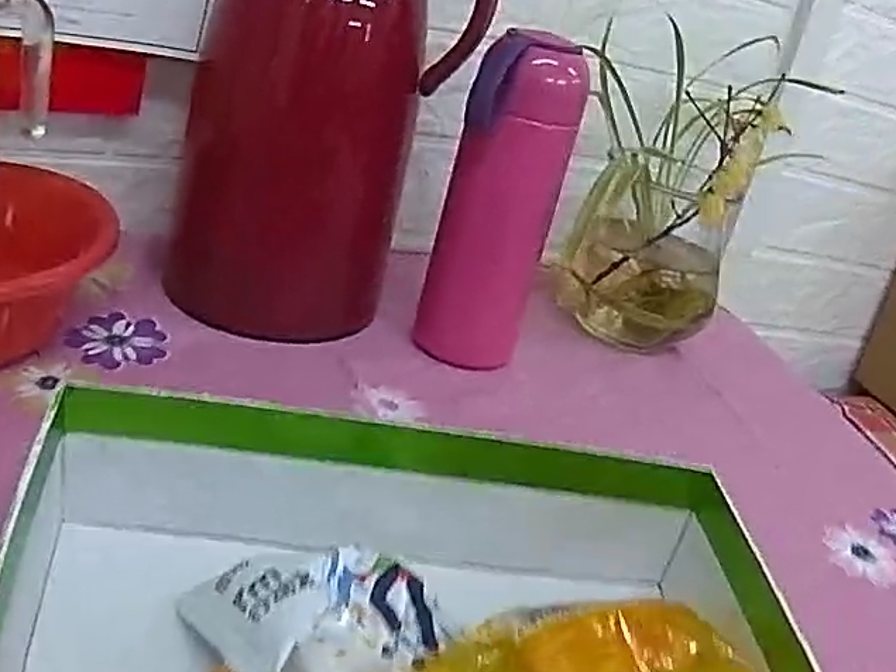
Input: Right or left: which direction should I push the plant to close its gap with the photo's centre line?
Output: left
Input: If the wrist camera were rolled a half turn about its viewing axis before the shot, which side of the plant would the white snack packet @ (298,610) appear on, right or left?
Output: right
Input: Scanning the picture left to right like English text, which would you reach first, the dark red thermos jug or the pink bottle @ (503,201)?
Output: the dark red thermos jug
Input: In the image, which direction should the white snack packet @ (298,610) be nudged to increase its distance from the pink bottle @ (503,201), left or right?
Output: left
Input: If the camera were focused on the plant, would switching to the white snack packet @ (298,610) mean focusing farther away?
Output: no
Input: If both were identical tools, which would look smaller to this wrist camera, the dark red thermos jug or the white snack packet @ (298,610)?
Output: the dark red thermos jug
